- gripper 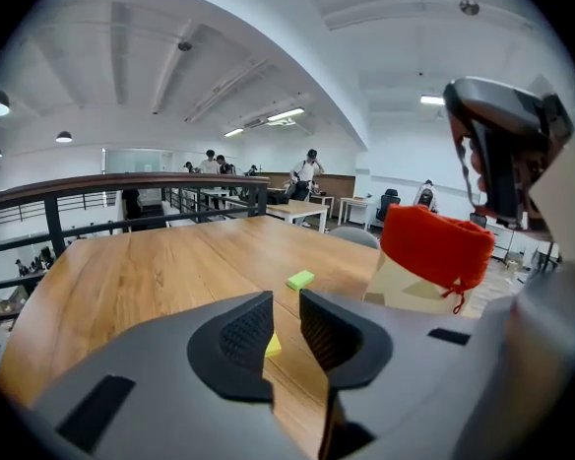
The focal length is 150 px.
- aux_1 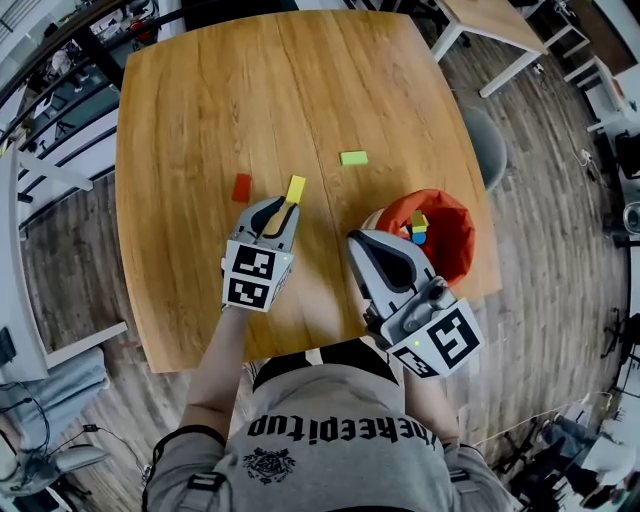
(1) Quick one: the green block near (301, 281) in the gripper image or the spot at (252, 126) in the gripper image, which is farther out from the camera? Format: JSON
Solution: {"answer": "spot at (252, 126) in the gripper image"}
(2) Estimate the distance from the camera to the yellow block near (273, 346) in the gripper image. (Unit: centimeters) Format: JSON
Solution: {"answer_cm": 16.4}
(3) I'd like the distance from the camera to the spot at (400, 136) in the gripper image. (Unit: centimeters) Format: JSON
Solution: {"answer_cm": 278.7}
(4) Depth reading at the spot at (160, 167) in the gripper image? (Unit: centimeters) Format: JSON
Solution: {"answer_cm": 395.2}
